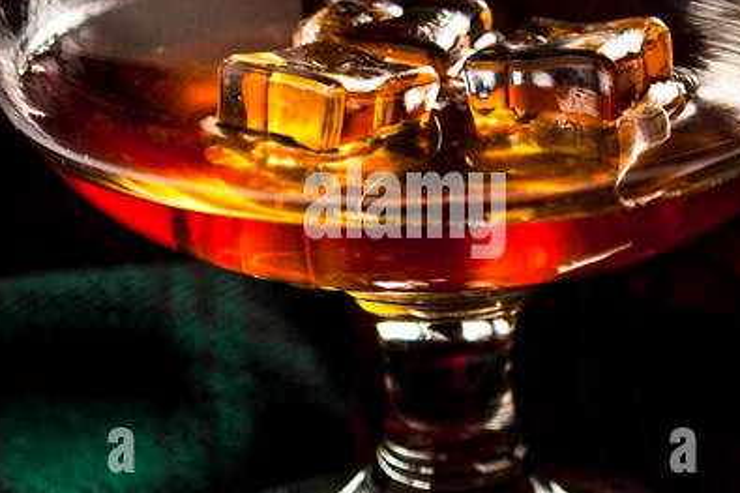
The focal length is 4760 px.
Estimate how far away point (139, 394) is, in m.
0.502
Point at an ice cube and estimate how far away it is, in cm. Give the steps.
Pixel: (323, 94)
Edge pixels: (222, 96), (437, 94)
Span in the image = √((437 − 222)² + (96 − 94)²) = 215 px
Actual span ≈ 2.0 cm
Depth = focal length × actual span / span in the image = 4760 × 2.0 / 215 = 44.3 cm
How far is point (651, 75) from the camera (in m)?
0.449
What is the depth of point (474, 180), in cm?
43.7
